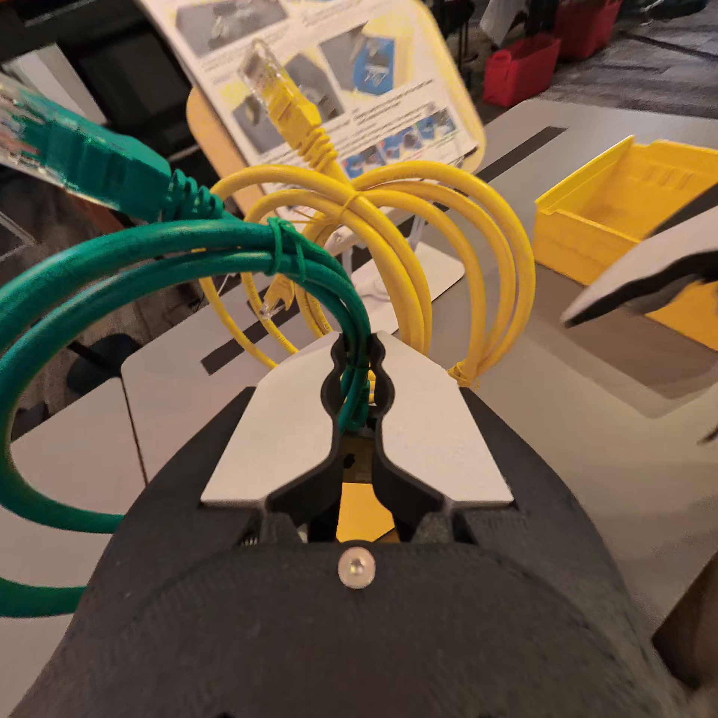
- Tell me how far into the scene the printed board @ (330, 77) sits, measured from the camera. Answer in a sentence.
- The depth is 0.366 m.
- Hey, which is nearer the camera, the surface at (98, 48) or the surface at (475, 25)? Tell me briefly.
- The surface at (98, 48), it seems.
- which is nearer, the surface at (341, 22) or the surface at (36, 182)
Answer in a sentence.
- The surface at (341, 22) is the nearer one.
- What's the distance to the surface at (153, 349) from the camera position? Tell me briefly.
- 0.608 m or so.
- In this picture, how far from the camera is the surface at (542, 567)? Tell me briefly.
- Roughly 0.052 m.
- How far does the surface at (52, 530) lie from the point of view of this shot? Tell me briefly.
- Looks like 0.445 m.
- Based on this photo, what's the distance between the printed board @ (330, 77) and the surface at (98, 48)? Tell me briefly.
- About 1.916 m.
